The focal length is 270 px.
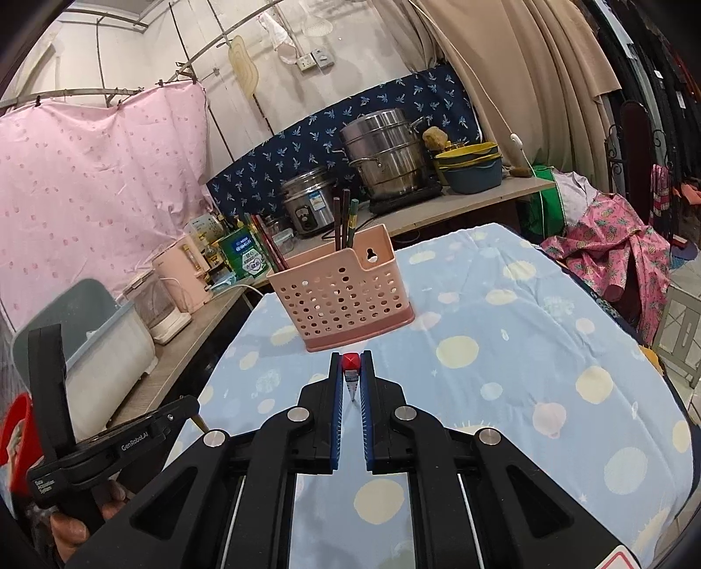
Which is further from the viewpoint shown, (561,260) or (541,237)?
(541,237)

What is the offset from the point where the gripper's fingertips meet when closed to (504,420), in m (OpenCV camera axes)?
(0.145, 0.086, 0.082)

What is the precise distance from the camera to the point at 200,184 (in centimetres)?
122.6

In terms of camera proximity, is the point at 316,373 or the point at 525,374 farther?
the point at 316,373

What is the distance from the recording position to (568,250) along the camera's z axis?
0.694m

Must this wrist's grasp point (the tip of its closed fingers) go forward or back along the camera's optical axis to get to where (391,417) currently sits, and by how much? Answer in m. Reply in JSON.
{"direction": "back", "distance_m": 0.053}

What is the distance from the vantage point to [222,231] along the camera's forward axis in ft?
4.517

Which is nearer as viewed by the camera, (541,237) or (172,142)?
(541,237)

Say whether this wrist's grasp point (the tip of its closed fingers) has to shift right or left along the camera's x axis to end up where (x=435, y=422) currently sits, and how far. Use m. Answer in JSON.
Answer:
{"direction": "right", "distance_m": 0.024}

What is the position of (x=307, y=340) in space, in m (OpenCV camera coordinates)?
(-0.073, 0.077, 0.438)

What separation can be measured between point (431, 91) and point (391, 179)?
0.576m

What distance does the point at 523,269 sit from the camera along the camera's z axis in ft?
1.294

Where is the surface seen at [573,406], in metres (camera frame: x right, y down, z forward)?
(0.213, 0.109, 0.179)

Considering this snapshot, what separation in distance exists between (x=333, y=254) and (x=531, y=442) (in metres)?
0.320

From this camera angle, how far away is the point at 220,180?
4.232ft

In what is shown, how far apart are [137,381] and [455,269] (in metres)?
0.811

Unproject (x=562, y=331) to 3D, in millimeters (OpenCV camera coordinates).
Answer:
(256, 46, 256)

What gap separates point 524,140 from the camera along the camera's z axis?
35.88 inches

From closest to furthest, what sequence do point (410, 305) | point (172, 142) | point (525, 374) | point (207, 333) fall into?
point (525, 374)
point (410, 305)
point (207, 333)
point (172, 142)

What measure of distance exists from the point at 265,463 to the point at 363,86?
1.521 m

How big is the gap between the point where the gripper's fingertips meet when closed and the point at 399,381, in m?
0.206

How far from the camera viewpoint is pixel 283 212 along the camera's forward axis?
141.2 centimetres

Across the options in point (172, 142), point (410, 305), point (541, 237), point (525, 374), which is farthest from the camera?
point (172, 142)

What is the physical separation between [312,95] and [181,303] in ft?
3.889

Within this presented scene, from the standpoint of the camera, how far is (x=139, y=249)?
81.9 cm

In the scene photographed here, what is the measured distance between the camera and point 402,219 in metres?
0.826

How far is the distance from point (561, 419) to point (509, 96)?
1.272 m
